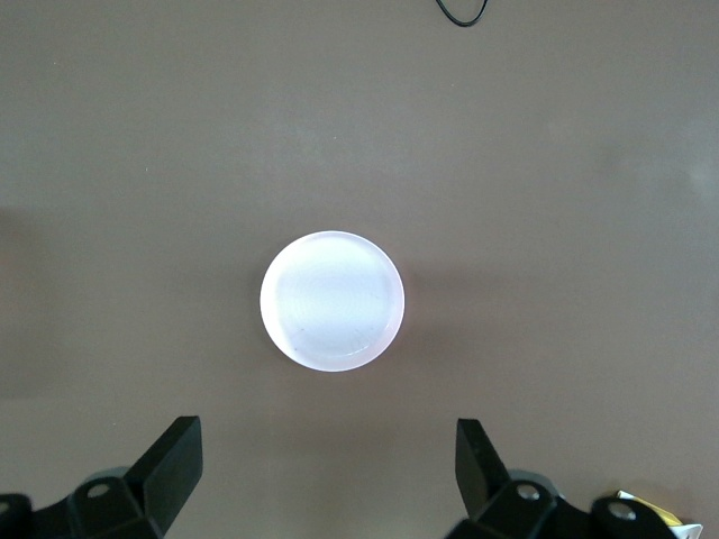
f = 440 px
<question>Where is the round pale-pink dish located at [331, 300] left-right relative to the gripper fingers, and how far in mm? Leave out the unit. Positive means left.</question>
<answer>25</answer>
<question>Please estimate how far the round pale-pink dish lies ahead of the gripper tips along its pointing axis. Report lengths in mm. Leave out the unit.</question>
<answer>406</answer>
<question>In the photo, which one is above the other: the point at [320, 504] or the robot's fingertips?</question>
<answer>the robot's fingertips</answer>
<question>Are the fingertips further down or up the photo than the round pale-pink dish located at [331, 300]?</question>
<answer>down</answer>
